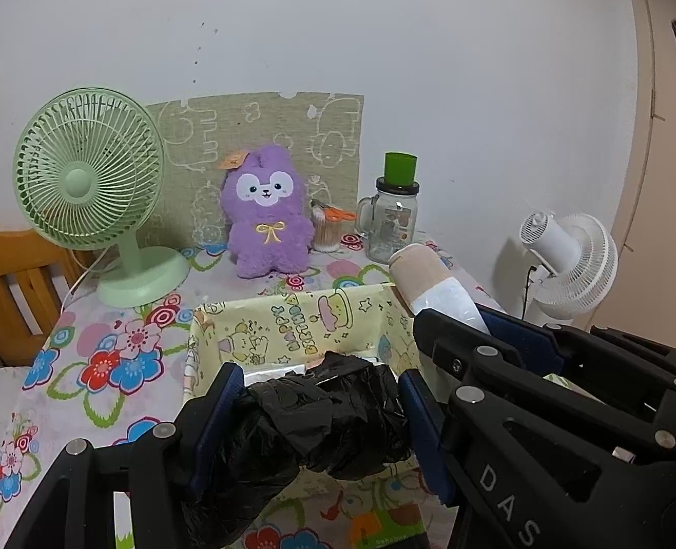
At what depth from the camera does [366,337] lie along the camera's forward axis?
33.2 cm

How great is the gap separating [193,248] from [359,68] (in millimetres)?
470

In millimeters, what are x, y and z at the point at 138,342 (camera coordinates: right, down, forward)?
(-259, 87, 344)

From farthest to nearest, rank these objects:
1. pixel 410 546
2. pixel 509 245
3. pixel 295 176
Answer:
pixel 509 245 > pixel 295 176 > pixel 410 546

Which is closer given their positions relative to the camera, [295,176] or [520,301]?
[295,176]

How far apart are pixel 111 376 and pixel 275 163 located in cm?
41.2

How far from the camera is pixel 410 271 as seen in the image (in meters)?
0.159

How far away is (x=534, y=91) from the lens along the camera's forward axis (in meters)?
0.588

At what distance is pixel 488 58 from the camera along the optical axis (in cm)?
52.6

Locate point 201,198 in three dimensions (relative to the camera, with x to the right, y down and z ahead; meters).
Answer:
(-0.254, -0.145, 0.544)

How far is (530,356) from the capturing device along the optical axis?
105mm

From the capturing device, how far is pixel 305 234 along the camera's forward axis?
0.510 meters

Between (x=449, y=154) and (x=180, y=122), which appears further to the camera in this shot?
(x=449, y=154)

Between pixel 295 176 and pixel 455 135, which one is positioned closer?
pixel 295 176

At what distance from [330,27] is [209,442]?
0.614 meters

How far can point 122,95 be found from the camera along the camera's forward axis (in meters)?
0.253

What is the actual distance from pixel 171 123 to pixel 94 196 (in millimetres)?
249

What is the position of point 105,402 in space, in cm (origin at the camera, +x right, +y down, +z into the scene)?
(-25.7, 14.0, 25.9)

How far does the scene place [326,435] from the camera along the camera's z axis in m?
0.077

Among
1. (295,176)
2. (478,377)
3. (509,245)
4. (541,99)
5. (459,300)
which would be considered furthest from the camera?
(509,245)

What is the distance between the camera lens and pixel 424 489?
222 millimetres

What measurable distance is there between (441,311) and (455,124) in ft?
2.005

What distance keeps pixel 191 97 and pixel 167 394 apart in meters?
0.473
